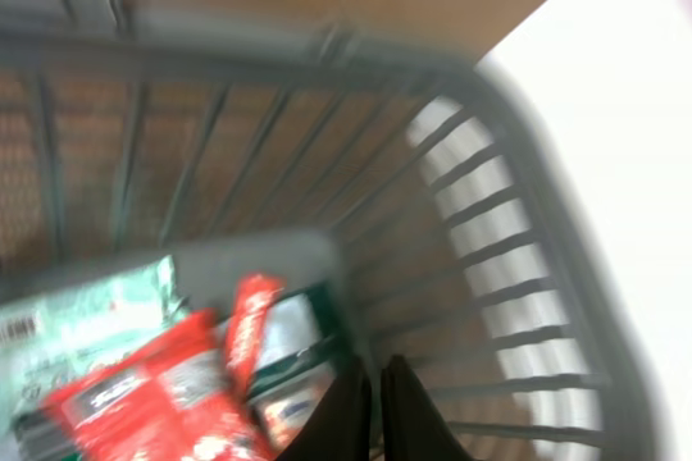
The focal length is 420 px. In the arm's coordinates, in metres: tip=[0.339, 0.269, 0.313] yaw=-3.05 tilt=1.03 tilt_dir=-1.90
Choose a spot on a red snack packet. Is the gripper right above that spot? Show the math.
Red snack packet: pixel (259, 287)
Where the gripper would land: (159, 409)
Offset right in the image ≈ 0.065 m
Offset up in the image ≈ 0.106 m
Image right, in the arm's axes = (cos(yaw), sin(yaw)) = (cos(-3.05), sin(-3.05)) = (-0.996, -0.091)
Image up, in the arm's axes = (-sin(yaw), cos(yaw)) = (0.091, -0.996)
Move = offset right × image right + offset up × image up = 0.065 × (-0.996, -0.091) + 0.106 × (0.091, -0.996) = (-0.055, -0.111) m
Goal = tip + move = (0.339, 0.269) + (-0.055, -0.111) = (0.284, 0.158) m
Length of the move = √((-0.055)² + (-0.111)²) = 0.124 m
Lined up (within 0.02 m)? 0.124 ≥ 0.02, so no
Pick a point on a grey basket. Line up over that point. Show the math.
Grey basket: pixel (173, 129)
Where the gripper would land: (159, 409)
Offset right in the image ≈ -0.045 m (measured in the arm's xy plane; from this camera angle, the point appears right of the landing spot)
Offset up in the image ≈ 0.136 m
Image right, in the arm's axes = (cos(yaw), sin(yaw)) = (cos(-3.05), sin(-3.05)) = (-0.996, -0.091)
Image up, in the arm's axes = (-sin(yaw), cos(yaw)) = (0.091, -0.996)
Move = offset right × image right + offset up × image up = -0.045 × (-0.996, -0.091) + 0.136 × (0.091, -0.996) = (0.057, -0.131) m
Goal = tip + move = (0.339, 0.269) + (0.057, -0.131) = (0.396, 0.138) m
Length of the move = √(0.057² + (-0.131)²) = 0.143 m
Lined up to begin with (within 0.02 m)? 0.143 ≥ 0.02, so no
